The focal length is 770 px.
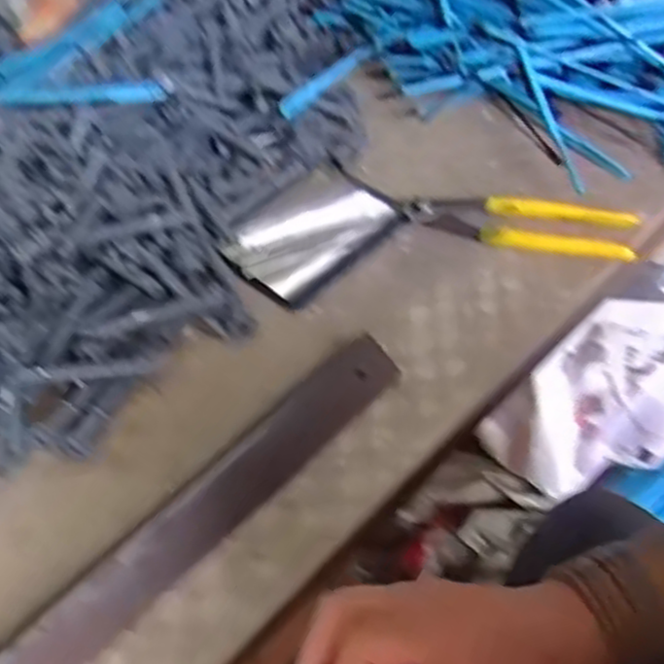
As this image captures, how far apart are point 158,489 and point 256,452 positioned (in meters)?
0.066

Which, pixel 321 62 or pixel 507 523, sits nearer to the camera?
pixel 321 62

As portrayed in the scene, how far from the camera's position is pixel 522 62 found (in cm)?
60.2

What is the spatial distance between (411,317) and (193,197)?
21.1cm

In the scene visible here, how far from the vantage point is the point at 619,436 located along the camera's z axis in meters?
0.997

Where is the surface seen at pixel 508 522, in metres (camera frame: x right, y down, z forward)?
(0.236, 0.254, 1.032)

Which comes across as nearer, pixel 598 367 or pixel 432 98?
pixel 432 98

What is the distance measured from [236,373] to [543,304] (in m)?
0.218

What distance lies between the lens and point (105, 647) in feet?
1.375

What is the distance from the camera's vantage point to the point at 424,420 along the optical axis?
49.3cm

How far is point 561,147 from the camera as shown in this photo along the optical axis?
0.618m

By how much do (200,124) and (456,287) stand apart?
0.898 feet

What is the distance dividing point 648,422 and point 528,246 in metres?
0.522

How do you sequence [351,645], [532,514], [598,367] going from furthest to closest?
[532,514]
[598,367]
[351,645]

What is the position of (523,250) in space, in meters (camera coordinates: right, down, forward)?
(0.138, -0.059, 0.555)

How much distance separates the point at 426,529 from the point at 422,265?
1.982 feet

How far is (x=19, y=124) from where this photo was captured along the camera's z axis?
2.004 ft

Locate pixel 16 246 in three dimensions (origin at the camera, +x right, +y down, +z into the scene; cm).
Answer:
(-22.7, -6.2, 55.2)

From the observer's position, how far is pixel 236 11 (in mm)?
738

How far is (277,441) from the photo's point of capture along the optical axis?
477 mm

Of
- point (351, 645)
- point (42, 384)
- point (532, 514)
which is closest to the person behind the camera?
point (351, 645)

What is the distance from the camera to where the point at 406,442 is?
48.2 centimetres

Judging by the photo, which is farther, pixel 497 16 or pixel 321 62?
pixel 321 62
